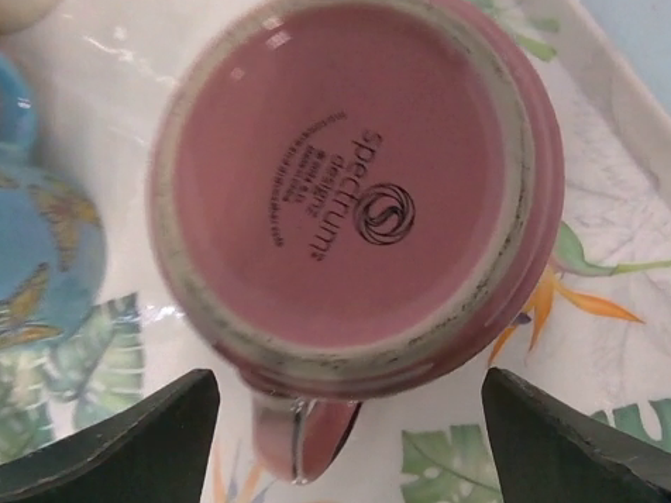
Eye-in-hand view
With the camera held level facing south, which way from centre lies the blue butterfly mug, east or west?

East.

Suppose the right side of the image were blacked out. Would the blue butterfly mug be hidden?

No.

